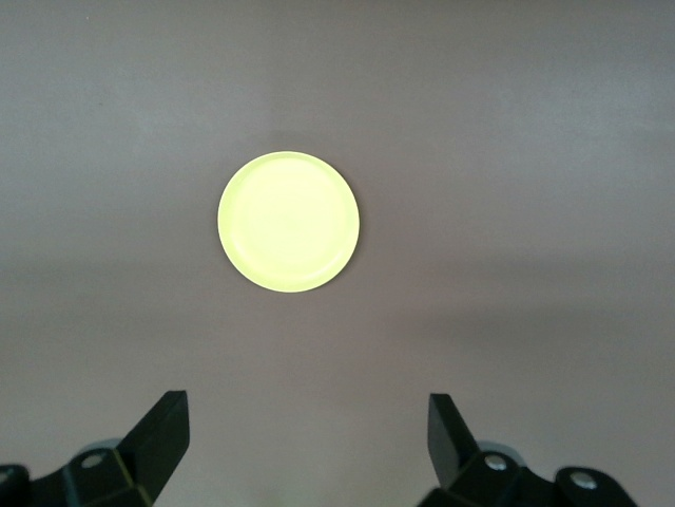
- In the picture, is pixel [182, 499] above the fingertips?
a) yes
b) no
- b) no
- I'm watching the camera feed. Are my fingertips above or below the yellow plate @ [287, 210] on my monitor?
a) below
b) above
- a) below
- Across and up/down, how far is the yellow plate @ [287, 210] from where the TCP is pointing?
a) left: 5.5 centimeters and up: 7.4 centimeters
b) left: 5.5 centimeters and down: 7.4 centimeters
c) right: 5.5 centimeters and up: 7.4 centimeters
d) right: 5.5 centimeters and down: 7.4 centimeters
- a) left: 5.5 centimeters and up: 7.4 centimeters
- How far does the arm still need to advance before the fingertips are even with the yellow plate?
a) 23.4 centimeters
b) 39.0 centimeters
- b) 39.0 centimeters
